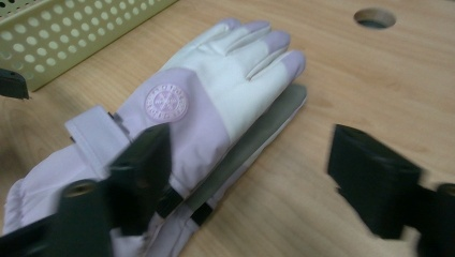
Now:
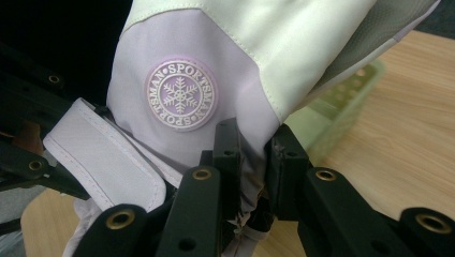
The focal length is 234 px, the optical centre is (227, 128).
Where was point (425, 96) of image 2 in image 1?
out of view
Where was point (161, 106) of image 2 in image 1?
moved
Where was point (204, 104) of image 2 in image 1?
moved
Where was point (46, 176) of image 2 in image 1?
moved
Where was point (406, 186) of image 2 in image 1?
[196, 25]
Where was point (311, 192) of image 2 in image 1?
on the gripper
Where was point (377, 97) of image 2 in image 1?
out of view
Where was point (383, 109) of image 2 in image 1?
out of view
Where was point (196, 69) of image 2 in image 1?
moved
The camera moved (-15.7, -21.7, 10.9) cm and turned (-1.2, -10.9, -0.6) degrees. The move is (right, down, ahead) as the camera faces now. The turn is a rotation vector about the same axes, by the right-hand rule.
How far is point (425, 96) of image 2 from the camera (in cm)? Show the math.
Same point in image 1: out of view, so can't triangulate
Estimated depth ≈ 27.8 cm
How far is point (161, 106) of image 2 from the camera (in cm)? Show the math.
Same point in image 1: it moved, so can't triangulate
Estimated depth ≈ 8.7 cm
